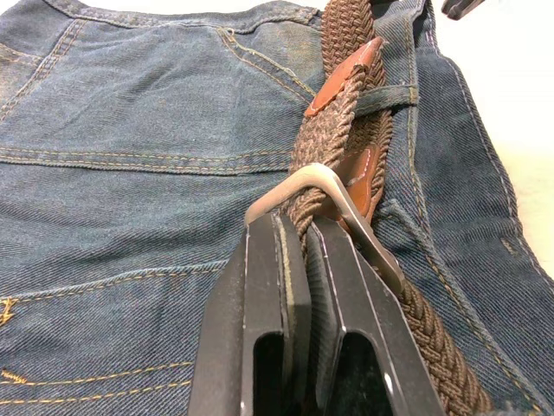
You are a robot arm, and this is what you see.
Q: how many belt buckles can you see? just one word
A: one
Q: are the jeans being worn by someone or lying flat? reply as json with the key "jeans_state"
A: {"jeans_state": "lying flat"}
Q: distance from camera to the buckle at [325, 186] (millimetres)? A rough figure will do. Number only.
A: 87
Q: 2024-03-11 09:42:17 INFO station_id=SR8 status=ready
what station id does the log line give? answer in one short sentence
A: the station id in the log line is SR8.
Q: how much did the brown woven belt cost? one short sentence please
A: i can't tell what the belt cost from a photo.
